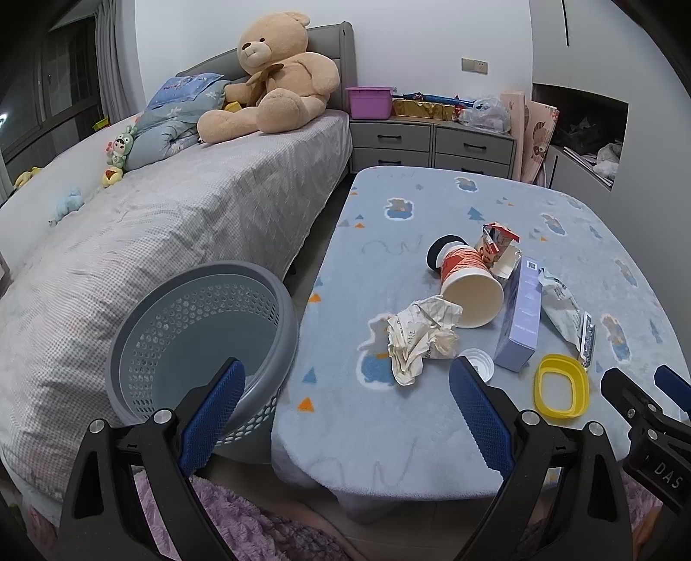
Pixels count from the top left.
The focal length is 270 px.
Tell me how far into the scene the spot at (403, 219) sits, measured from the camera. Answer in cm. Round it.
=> 44 cm
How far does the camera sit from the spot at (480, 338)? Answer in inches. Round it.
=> 10 in
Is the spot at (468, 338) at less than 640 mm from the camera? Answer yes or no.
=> yes
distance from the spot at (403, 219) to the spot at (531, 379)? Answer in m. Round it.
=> 0.32 m
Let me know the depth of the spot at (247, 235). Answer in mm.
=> 613 mm
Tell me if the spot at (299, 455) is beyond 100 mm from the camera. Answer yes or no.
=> yes
